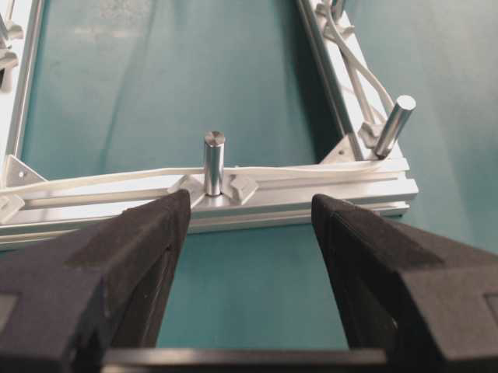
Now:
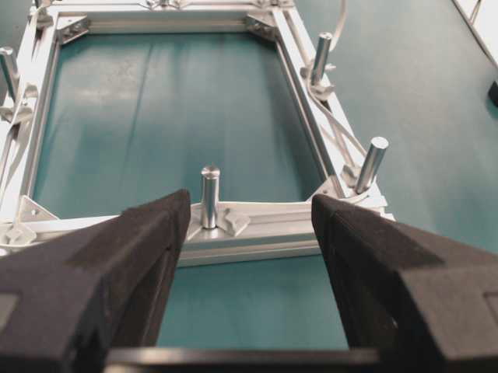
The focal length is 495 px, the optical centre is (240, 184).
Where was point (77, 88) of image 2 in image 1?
[68, 26]
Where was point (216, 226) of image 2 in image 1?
[221, 193]
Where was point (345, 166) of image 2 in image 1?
[365, 124]
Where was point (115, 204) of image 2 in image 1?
[111, 161]
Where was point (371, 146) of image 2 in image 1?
[396, 105]
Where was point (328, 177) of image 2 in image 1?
[345, 135]
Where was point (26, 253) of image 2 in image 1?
on the gripper
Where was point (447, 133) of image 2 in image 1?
[478, 80]
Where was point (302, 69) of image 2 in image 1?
[319, 5]
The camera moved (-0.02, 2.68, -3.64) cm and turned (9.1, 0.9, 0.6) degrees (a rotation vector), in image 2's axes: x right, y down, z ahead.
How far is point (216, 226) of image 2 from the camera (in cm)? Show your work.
Same point in image 1: (221, 193)
Lens distortion: small
Corrected for the turn = (221, 193) rotated by (-9.1, -0.9, -0.6) degrees = (213, 273)
Shift in y = 273 − 226 = 47 px
Pixels from centre = 273 − 184 = 89 px
Depth = (focal length × move down − pixels from centre × move ahead) / shift = (495 × 2.68 − 89 × (-3.64)) / 47 = (1326.6 − (-323.96)) / 47 = 1650.56 / 47 = 35.1 cm
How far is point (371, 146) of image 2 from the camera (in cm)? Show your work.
Same point in image 1: (396, 105)
Lens distortion: small
Corrected for the turn = (396, 105) rotated by (-9.1, -0.9, -0.6) degrees = (385, 183)
Shift in y = 183 − 146 = 37 px
Pixels from centre = 183 − 184 = -1 px
Depth = (focal length × move down − pixels from centre × move ahead) / shift = (495 × 2.68 − (-1) × (-3.64)) / 37 = (1326.6 − 3.64) / 37 = 1322.96 / 37 = 35.8 cm
